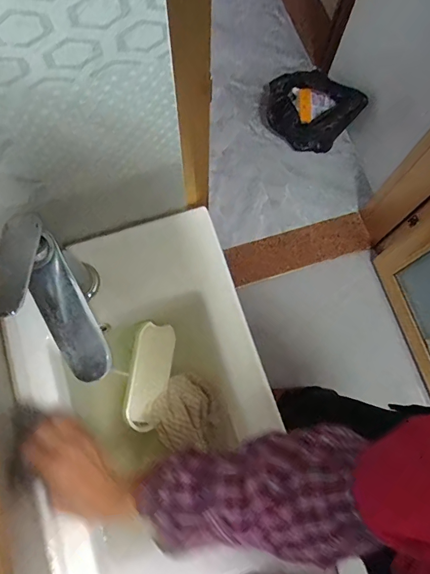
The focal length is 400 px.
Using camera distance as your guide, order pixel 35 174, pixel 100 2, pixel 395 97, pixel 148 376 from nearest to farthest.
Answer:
pixel 100 2
pixel 35 174
pixel 148 376
pixel 395 97

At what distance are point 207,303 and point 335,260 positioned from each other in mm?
865

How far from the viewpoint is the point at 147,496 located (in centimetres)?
39.9

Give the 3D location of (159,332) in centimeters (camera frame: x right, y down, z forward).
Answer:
(-7.8, 6.4, 56.1)

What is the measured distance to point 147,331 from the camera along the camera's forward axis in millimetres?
555

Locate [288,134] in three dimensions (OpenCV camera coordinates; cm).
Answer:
(25.5, -53.0, 138.7)

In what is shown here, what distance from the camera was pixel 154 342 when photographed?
555mm

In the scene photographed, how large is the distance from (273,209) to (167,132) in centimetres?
97.1

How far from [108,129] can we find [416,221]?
3.224ft

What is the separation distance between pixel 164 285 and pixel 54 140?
0.822ft

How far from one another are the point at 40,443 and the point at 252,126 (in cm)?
125.0

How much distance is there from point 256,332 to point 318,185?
0.54 metres

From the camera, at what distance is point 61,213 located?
47.6cm

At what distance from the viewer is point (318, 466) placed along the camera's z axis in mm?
314

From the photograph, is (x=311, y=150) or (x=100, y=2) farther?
(x=311, y=150)

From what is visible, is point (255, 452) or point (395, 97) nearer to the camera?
point (255, 452)

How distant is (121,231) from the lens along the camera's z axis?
55.5cm

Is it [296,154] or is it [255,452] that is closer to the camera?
[255,452]

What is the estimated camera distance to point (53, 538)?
17.96 inches

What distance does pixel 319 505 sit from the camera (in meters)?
0.31

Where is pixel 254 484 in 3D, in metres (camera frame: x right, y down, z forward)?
(0.034, 0.172, 0.348)

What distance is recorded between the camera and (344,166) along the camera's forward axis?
4.393ft

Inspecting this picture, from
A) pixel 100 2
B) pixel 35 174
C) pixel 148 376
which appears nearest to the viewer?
pixel 100 2
